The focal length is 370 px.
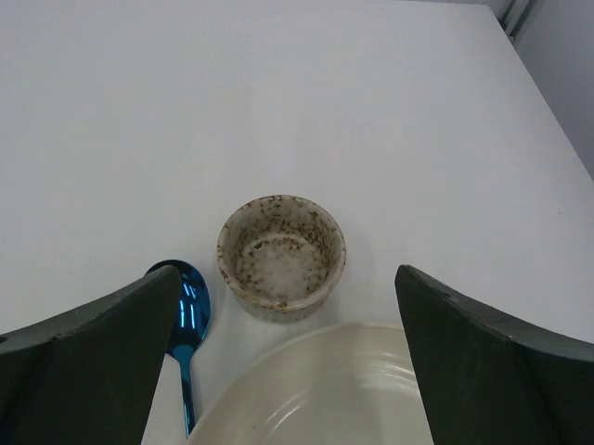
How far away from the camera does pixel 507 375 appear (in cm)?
7.5

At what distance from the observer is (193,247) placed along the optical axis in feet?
0.791

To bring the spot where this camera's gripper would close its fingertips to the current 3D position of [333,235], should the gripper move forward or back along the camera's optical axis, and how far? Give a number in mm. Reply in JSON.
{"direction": "forward", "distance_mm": 61}

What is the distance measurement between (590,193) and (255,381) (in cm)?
30.1

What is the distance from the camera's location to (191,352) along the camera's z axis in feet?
0.661

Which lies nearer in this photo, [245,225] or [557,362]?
[557,362]

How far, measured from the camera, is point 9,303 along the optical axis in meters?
0.210

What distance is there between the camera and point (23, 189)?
0.253m

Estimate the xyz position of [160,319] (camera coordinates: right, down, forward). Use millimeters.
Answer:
(-48, 33, 127)

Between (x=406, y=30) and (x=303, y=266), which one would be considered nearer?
(x=303, y=266)

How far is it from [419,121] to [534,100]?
0.427ft

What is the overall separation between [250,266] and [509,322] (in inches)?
6.23

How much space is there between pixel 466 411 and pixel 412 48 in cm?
38.3

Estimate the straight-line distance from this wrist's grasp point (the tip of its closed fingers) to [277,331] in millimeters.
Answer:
80

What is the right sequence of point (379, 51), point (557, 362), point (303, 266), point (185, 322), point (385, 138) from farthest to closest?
point (379, 51) > point (385, 138) > point (303, 266) > point (185, 322) > point (557, 362)

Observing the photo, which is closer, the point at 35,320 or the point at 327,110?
the point at 35,320

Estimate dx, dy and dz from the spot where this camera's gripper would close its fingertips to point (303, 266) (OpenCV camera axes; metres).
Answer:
(0.008, 0.006, 0.080)

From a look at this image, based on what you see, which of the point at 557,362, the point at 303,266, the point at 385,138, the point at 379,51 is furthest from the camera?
the point at 379,51

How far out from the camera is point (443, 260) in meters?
0.249

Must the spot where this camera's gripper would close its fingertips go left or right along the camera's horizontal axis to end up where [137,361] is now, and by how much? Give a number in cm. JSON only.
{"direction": "left", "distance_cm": 4.5}

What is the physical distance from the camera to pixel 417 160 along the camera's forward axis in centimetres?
29.7

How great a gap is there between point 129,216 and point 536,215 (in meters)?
0.301

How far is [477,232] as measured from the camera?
0.865 ft

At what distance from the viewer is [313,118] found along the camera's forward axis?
316 mm

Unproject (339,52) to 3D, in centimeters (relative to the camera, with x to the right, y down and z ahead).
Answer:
(4.3, -17.7, 37.0)

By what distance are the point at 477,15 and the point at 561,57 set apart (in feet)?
0.354

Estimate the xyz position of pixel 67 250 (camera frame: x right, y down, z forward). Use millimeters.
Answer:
(-148, 16, 232)
